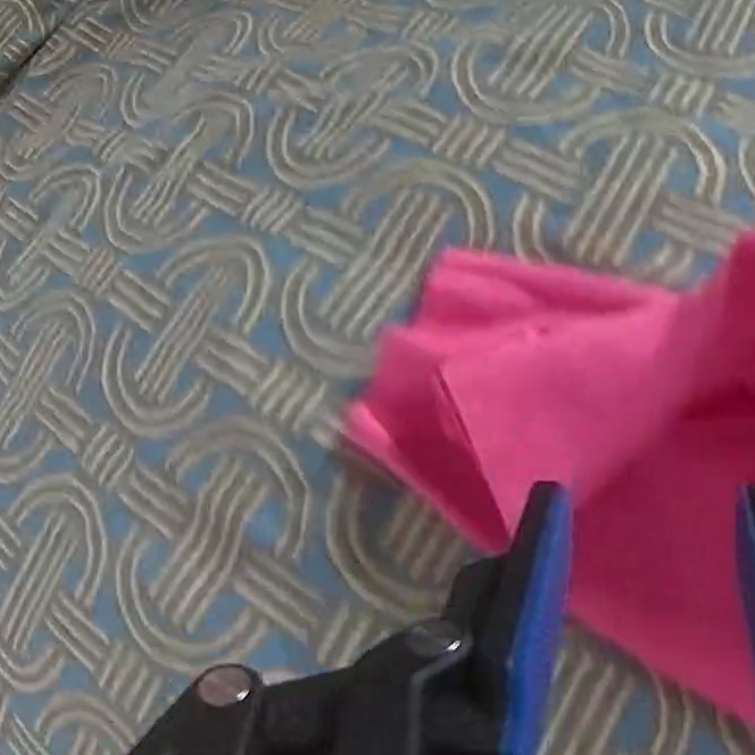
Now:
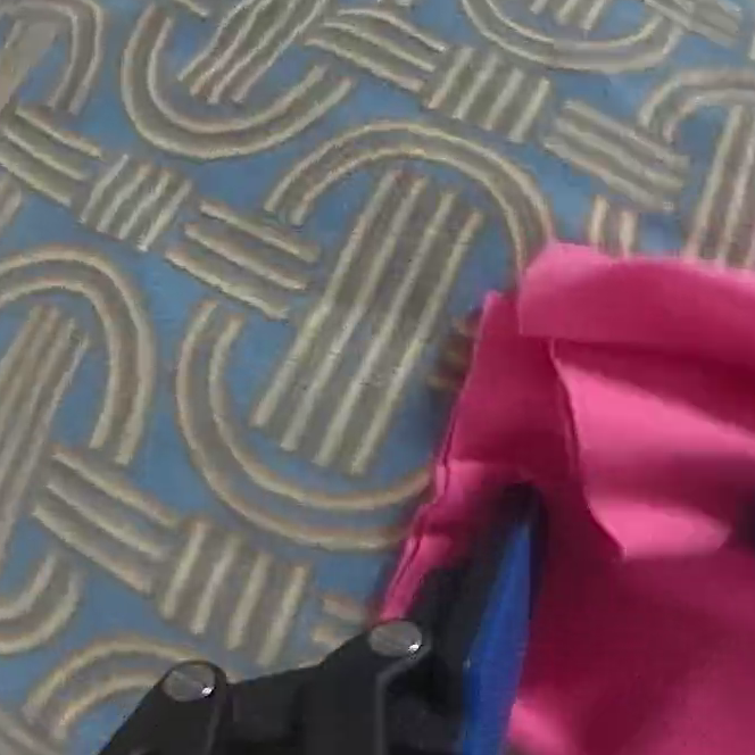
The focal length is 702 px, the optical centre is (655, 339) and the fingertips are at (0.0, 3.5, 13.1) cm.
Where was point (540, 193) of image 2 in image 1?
[488, 197]
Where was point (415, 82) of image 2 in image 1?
[425, 139]
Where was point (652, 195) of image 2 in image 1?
[558, 191]
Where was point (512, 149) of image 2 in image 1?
[476, 172]
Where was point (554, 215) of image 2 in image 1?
[494, 209]
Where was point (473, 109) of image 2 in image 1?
[456, 152]
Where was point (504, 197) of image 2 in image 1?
[467, 200]
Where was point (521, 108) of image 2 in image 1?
[484, 148]
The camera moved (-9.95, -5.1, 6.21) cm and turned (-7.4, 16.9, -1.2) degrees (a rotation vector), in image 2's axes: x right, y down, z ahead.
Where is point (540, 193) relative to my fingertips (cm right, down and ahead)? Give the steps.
Match in image 1: (488, 197)
Lens distortion: small
With the camera's turn undone = (488, 197) rotated by (7.4, -16.9, 1.2) degrees = (237, 67)
Parallax in x = 237 - 540 = -303 px
Pixels from centre = 237 - 655 = -418 px
Depth = (focal length · move right - pixels from centre · move ahead) / parallax = (702 · (-9.95) - (-418) · 6.21) / (-303) = (-6984.9 - (-2595.78)) / (-303) = -4389.12 / (-303) = 14.5 cm
Right of the camera = (x - centre x) · depth / focal length = (540 - 655) · 14.5 / 702 = -2.4 cm
Down from the camera = (y - centre y) · depth / focal length = (193 - 339) · 14.5 / 702 = -3.0 cm
From the fingertips = (right, down, depth) - fingertips = (-2.4, -3.0, 14.5) - (0.0, 3.5, 13.1) = (-2.4, -6.5, 1.4) cm
Would closing now pinch that exact spot? no
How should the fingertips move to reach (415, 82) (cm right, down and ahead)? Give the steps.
Match in image 1: (425, 139)
Lens distortion: large, but it mostly cancels out here
With the camera's turn undone = (425, 139) rotated by (7.4, -16.9, 1.2) degrees = (148, -15)
Parallax in x = 148 - 415 = -267 px
Pixels from centre = 148 - 655 = -507 px
Depth = (focal length · move right - pixels from centre · move ahead) / parallax = (702 · (-9.95) - (-507) · 6.21) / (-267) = (-6984.9 - (-3148.47)) / (-267) = -3836.43 / (-267) = 14.4 cm
Right of the camera ≈ -5.4 cm
Down from the camera ≈ -5.7 cm
From the fingertips = (right, down, depth) - fingertips = (-5.4, -5.7, 14.4) - (0.0, 3.5, 13.1) = (-5.4, -9.2, 1.3) cm
Would closing now pinch that exact spot? no
